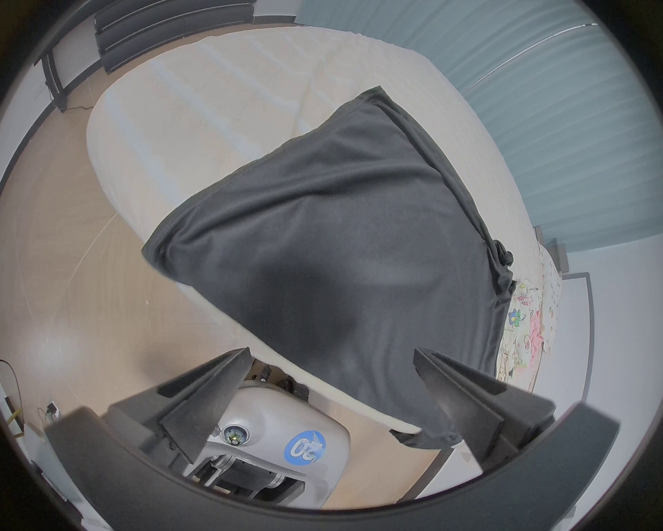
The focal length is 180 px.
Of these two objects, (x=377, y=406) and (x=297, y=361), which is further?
(x=377, y=406)

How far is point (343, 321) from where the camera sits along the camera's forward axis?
15.5 centimetres

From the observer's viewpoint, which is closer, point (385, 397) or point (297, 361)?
point (297, 361)

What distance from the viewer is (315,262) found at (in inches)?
5.87

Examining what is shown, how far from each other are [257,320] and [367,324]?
99mm

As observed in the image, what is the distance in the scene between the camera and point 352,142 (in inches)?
7.21

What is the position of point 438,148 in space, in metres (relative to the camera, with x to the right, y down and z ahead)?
(0.201, -0.218, 0.266)

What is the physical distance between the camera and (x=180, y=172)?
0.116 m

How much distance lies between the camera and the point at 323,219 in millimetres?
156

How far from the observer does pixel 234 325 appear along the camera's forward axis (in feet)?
0.456

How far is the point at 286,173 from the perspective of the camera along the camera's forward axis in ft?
0.473

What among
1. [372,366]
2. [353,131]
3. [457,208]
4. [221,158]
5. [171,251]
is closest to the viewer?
[171,251]

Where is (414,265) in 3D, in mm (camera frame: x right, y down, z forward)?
(99, 0, 200)

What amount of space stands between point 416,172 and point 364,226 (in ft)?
0.465

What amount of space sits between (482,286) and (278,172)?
0.384 meters

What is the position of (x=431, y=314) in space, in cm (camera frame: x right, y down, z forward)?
(12.7, 6.2, 20.3)

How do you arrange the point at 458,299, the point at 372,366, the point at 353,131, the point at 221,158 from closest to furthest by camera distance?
1. the point at 221,158
2. the point at 372,366
3. the point at 353,131
4. the point at 458,299

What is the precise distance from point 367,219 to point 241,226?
0.392 ft

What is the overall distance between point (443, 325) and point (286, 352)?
20.4cm

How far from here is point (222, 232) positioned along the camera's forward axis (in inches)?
4.82

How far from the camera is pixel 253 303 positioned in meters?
0.131

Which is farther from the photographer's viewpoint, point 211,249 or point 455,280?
point 455,280

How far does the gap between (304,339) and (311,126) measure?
0.225 m
